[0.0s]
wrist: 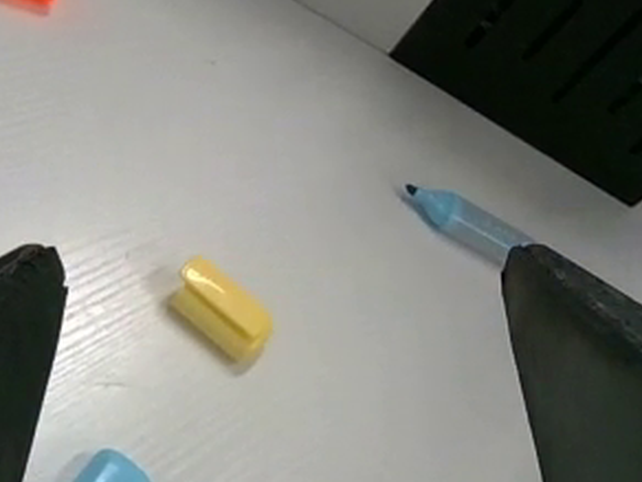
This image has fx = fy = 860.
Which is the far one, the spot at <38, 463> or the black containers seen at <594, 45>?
The black containers seen at <594, 45>
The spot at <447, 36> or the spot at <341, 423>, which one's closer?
The spot at <341, 423>
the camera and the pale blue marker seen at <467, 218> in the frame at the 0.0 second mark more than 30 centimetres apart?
Yes
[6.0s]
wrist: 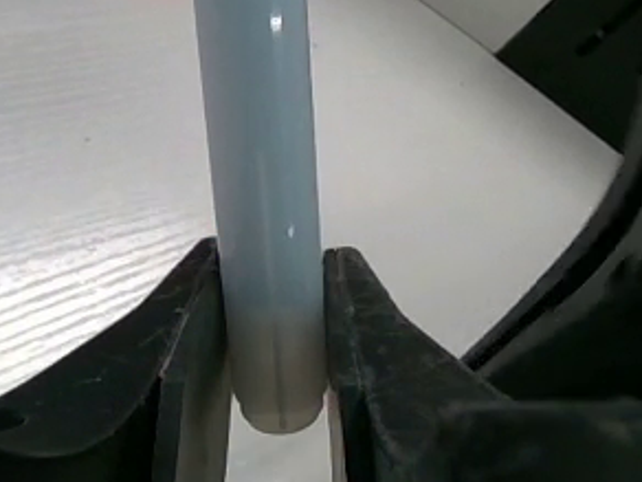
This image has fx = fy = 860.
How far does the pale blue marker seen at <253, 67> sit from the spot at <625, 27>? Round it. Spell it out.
Forty centimetres
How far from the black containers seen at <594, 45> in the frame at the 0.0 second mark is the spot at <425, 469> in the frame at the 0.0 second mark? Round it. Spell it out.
Twenty-six centimetres
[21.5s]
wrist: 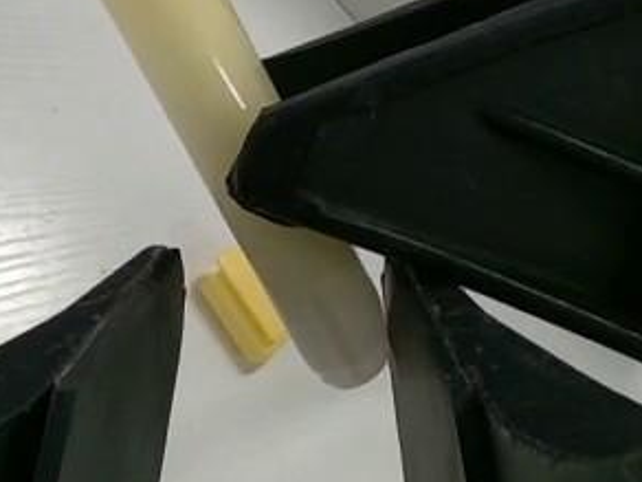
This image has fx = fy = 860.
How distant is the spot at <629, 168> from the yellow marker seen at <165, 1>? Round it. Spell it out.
Seven centimetres
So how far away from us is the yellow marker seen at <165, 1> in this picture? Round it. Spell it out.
Twelve centimetres
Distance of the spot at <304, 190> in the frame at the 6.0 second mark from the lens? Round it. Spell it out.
Twelve centimetres
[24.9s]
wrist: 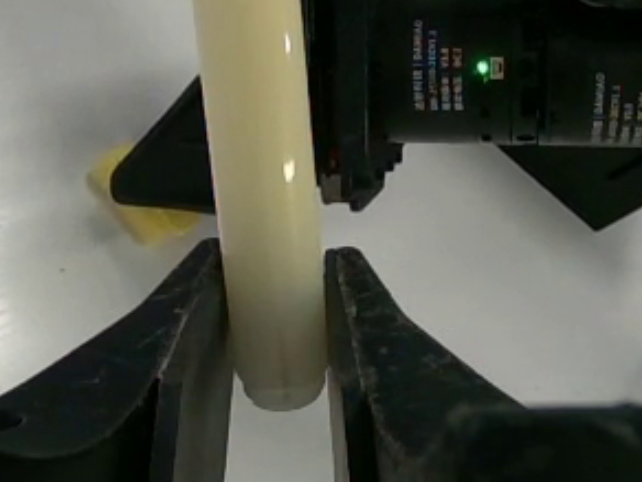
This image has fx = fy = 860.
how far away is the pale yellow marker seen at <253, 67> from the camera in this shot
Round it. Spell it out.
Twelve centimetres
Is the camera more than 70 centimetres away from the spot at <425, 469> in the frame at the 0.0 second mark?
No
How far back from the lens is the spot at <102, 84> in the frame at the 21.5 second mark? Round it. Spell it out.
Thirty-five centimetres
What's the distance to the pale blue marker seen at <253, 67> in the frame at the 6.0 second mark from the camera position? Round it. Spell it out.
Eleven centimetres
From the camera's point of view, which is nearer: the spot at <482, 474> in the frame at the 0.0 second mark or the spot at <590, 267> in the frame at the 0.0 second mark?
The spot at <482, 474> in the frame at the 0.0 second mark
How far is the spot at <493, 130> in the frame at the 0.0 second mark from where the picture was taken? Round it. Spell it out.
Fifty-three centimetres
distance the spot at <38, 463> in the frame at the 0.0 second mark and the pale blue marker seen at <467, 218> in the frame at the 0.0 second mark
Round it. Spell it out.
Twenty-five centimetres
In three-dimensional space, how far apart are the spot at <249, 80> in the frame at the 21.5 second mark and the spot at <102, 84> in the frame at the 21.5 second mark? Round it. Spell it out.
Twenty-five centimetres
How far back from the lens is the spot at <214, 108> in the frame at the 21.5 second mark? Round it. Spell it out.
Twelve centimetres
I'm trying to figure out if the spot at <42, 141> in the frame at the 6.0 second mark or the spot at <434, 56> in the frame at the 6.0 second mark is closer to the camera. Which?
The spot at <42, 141> in the frame at the 6.0 second mark
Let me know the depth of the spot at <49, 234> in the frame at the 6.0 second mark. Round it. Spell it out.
Thirty-one centimetres
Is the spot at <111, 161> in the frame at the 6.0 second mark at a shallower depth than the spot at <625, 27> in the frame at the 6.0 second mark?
Yes
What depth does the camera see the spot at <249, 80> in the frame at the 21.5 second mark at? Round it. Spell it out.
Twelve centimetres
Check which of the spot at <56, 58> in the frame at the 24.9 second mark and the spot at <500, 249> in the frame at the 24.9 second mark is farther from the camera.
The spot at <500, 249> in the frame at the 24.9 second mark
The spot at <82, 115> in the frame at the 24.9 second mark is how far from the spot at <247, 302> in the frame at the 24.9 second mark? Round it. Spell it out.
Twenty-six centimetres
